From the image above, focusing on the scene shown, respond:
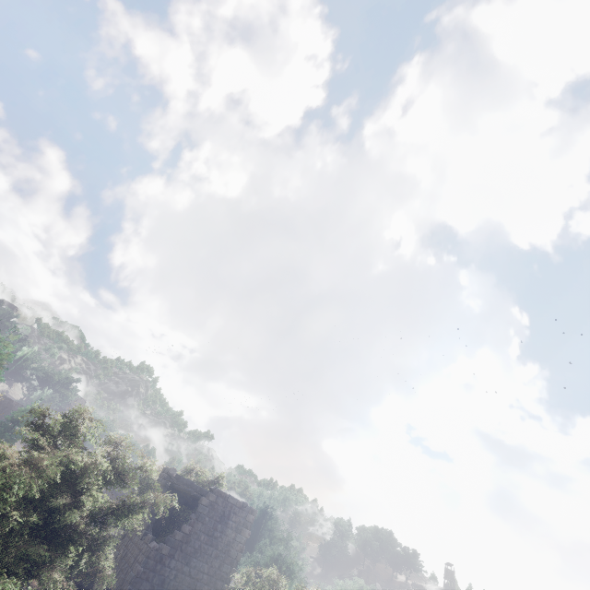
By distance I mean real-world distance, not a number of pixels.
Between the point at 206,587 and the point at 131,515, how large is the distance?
10856 mm

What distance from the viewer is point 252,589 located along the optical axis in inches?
610

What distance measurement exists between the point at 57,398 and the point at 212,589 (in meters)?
65.5

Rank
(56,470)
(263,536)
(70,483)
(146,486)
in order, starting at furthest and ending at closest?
(263,536) > (146,486) > (70,483) > (56,470)

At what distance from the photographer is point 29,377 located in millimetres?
69375

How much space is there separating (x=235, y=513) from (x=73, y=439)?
13.6 meters

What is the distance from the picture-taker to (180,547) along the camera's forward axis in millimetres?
18094

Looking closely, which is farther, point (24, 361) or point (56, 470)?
point (24, 361)

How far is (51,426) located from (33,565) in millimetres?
4331

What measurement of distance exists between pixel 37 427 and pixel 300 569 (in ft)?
94.5

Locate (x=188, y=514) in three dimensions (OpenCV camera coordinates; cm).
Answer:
(-814, 1680, 2255)

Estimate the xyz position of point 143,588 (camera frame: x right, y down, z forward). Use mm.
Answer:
(-8450, 16360, 16438)

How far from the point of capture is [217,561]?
1900 centimetres

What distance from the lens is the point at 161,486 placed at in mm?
22031

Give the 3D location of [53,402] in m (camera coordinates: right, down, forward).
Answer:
(-52.14, 23.14, 63.56)

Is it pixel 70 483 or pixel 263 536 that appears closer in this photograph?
pixel 70 483

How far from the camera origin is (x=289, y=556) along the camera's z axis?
98.6 ft

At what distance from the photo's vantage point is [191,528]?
18.8 meters

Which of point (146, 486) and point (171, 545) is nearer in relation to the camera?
point (171, 545)

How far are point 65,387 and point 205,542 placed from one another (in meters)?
79.4

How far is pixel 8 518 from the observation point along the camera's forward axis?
8.17 meters

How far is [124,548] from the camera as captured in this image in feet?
64.4

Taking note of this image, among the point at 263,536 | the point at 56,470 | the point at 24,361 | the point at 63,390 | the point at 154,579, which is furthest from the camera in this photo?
the point at 63,390
